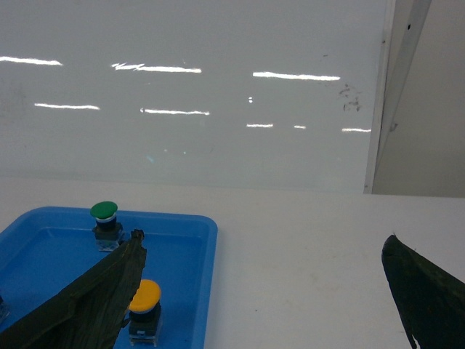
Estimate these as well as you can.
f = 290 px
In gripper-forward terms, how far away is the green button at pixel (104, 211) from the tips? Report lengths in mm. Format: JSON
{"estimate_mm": 264}

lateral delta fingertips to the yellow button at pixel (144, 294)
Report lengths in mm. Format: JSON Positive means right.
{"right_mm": -108}

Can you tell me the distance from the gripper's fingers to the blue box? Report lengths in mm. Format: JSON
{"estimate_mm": 308}

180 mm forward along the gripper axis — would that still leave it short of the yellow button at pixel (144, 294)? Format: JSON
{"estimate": false}

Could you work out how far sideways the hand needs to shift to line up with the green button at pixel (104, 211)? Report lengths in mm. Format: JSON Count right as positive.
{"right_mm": -205}

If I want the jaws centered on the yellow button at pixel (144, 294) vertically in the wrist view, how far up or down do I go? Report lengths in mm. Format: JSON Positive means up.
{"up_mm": -183}

